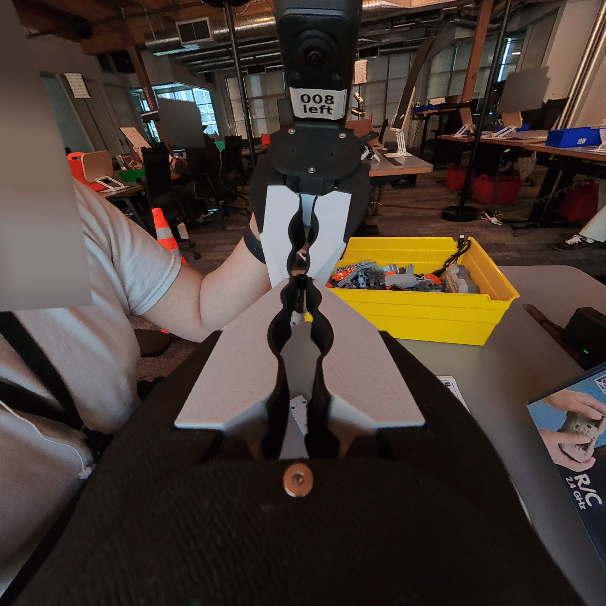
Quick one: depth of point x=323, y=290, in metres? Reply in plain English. Relative to the camera, point x=323, y=290 sits at a depth of 0.12 m.
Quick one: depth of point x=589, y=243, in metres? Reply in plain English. Relative to the camera, point x=589, y=243 sits at a depth of 2.05 m.
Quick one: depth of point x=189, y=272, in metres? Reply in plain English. Relative to the camera, point x=189, y=272 sits at a depth of 0.41 m.
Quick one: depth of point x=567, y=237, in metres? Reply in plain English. Relative to the camera, point x=567, y=237 sits at a depth of 2.27 m.
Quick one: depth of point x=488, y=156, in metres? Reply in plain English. Relative to the camera, point x=488, y=156 sits at a depth of 2.91 m.
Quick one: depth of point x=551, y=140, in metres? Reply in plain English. Relative to the camera, point x=551, y=140 sits at a depth of 1.99 m.
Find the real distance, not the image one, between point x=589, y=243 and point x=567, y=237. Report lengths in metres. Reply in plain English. Point x=589, y=243 and point x=567, y=237 are 0.25 m apart.
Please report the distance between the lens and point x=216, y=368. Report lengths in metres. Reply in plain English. Along the camera's viewing axis, point x=216, y=368 is 0.08 m out.
